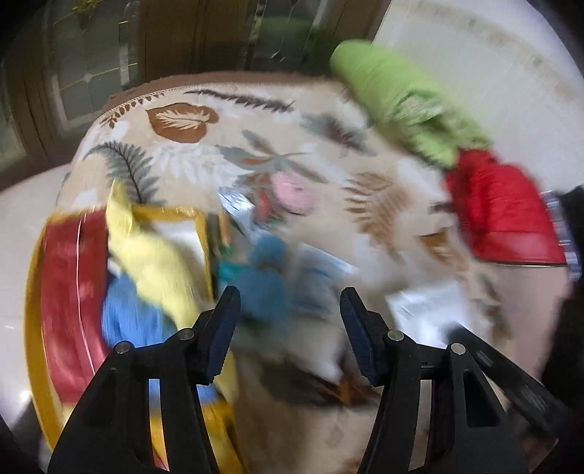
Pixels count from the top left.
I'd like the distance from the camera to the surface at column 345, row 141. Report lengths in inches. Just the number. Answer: 15.3
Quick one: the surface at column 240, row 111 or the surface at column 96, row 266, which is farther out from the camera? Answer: surface at column 240, row 111
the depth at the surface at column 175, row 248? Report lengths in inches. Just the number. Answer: 6.4
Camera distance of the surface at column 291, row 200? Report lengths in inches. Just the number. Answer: 9.6
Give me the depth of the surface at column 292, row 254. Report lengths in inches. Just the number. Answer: 9.4
